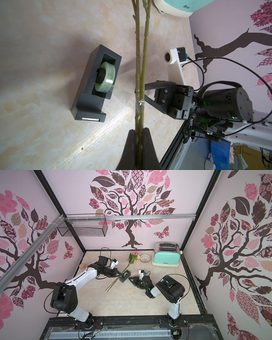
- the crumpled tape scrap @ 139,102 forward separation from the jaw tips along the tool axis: 7 mm
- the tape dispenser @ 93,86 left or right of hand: Left
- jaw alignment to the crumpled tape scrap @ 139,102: Right: 3 mm and up: 33 mm
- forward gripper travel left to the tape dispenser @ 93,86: 72 mm
